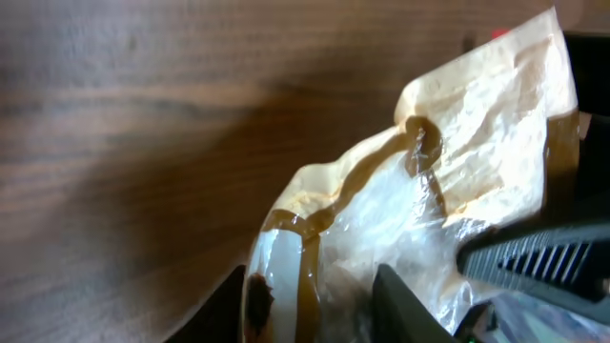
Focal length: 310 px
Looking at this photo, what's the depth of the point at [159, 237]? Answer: Approx. 14.0 cm
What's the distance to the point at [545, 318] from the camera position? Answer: Approx. 14.7 cm
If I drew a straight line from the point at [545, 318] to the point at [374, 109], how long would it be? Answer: Approx. 15.7 cm
